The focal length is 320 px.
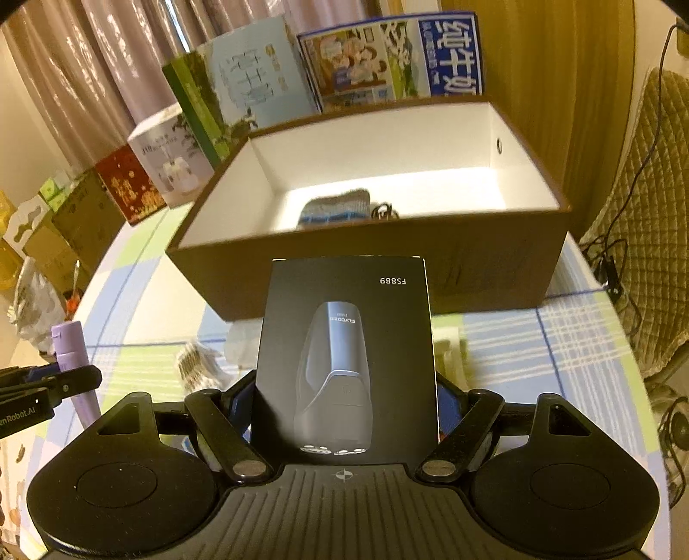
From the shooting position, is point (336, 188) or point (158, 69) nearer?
point (336, 188)

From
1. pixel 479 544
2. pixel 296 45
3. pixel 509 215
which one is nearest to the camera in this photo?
pixel 479 544

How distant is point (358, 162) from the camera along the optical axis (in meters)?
0.430

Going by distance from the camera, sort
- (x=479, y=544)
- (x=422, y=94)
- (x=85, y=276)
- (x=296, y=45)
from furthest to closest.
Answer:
(x=85, y=276) > (x=422, y=94) > (x=296, y=45) > (x=479, y=544)

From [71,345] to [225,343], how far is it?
0.158 metres

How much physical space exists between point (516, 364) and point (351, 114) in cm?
35.0

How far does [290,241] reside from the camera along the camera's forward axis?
0.768 feet

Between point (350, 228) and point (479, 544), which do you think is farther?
point (350, 228)

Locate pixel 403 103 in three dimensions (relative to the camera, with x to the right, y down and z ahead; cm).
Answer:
(7.7, -24.6, 34.9)

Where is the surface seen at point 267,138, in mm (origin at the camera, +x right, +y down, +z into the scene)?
(-108, -227, 409)

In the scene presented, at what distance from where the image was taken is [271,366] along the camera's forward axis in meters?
0.123

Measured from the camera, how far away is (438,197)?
0.395 metres

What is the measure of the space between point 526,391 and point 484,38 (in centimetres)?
59.5

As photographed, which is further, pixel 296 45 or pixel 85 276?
pixel 85 276

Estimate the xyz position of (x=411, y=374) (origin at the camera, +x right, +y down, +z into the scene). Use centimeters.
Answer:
(2.6, 2.9, 11.8)

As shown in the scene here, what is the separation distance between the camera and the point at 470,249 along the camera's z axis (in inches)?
8.68

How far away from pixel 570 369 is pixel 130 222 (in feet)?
2.565

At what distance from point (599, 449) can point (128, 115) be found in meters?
1.794

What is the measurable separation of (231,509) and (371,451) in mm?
70

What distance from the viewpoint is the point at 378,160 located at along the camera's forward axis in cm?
42.4

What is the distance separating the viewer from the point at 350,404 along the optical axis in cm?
11.3

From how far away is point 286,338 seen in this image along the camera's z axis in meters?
0.128

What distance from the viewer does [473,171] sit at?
0.409m
